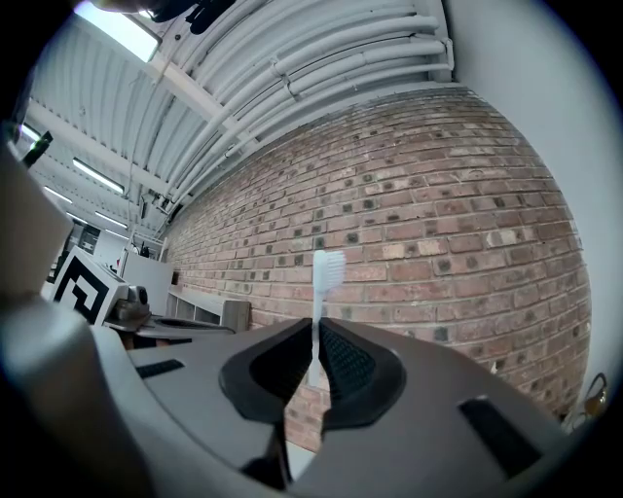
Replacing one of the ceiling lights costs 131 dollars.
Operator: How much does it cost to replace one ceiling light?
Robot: 131 dollars
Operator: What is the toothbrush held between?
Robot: The gripper's black-padded fingers.
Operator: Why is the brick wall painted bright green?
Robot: It isn't green; the bricks are reddish-brown.
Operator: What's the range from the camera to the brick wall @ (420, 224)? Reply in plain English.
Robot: Around 15.0 inches.
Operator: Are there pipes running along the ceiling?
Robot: Yes, there are.
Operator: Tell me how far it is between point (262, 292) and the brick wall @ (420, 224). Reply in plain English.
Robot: Roughly 24.2 inches in a straight line.
